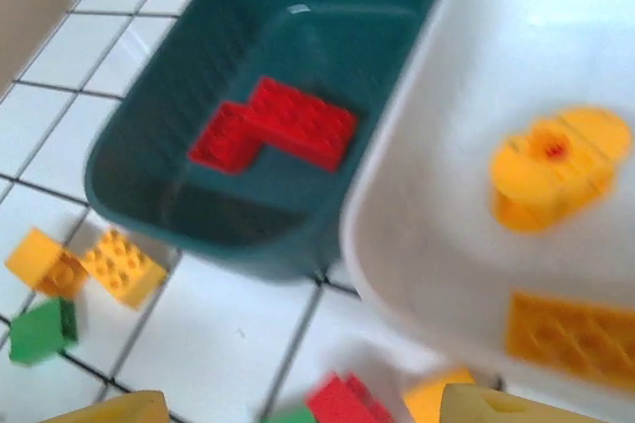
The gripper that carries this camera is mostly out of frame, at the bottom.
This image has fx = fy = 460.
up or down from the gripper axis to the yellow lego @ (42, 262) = down
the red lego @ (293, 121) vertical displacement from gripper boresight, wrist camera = up 0.6 in
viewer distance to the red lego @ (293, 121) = 10.8 in
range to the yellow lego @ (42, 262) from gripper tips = 10.1 in
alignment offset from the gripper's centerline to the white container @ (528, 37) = right 5.6 in / up 2.4 in
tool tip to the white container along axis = 9.4 in
